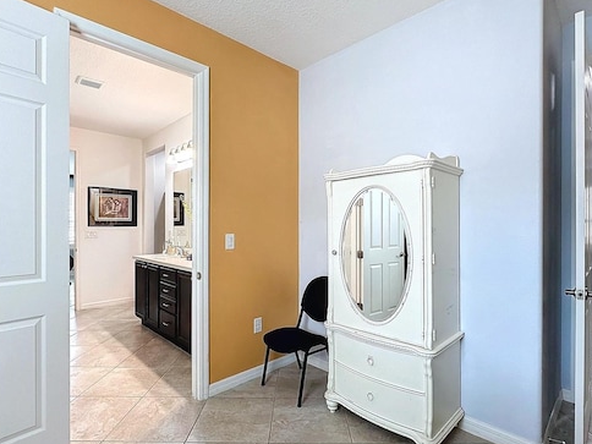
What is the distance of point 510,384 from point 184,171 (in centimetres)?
420

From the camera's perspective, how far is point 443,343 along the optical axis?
6.12ft

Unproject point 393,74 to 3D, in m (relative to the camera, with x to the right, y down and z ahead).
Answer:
(0.69, -1.04, 2.45)

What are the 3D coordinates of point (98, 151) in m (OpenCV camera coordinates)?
(-2.93, -1.05, 5.11)

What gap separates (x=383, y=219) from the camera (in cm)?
201

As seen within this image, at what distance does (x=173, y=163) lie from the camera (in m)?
4.62

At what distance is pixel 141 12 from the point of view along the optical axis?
2.11m

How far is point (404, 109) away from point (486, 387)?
1.80m

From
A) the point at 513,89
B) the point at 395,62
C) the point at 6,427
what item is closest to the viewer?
the point at 6,427

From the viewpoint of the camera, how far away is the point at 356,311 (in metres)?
2.10

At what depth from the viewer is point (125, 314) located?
4.65 metres

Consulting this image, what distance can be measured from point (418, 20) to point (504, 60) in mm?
671

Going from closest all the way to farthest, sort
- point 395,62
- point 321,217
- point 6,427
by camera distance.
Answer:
1. point 6,427
2. point 395,62
3. point 321,217

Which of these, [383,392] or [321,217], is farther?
[321,217]

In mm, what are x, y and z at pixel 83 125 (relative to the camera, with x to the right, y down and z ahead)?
(-2946, -1340, 4793)

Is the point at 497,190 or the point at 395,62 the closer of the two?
the point at 497,190

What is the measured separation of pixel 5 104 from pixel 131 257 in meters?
4.24

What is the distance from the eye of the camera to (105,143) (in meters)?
5.18

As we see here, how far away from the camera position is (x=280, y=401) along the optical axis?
7.74ft

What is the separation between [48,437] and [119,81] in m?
3.00

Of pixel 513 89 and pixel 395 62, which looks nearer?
pixel 513 89

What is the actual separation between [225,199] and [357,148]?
1084 mm

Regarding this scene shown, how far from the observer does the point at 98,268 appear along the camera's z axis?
5079mm
